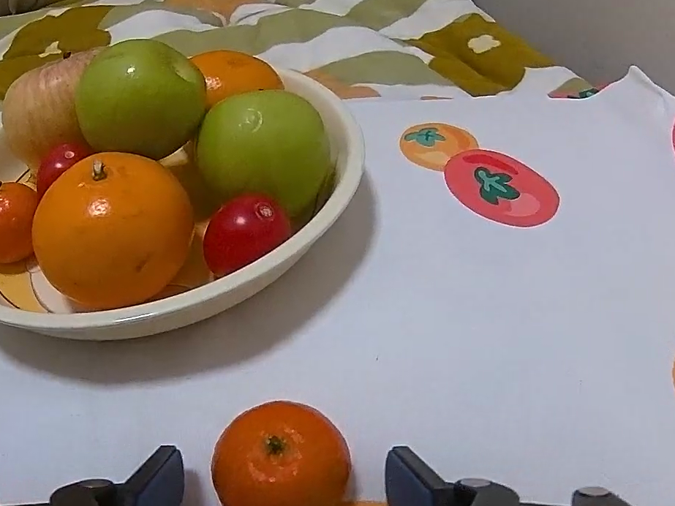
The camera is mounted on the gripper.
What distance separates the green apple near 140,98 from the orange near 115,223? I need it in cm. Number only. 5
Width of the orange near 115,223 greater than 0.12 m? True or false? false
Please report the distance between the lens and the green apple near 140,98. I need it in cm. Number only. 19
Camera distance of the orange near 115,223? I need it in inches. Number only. 7
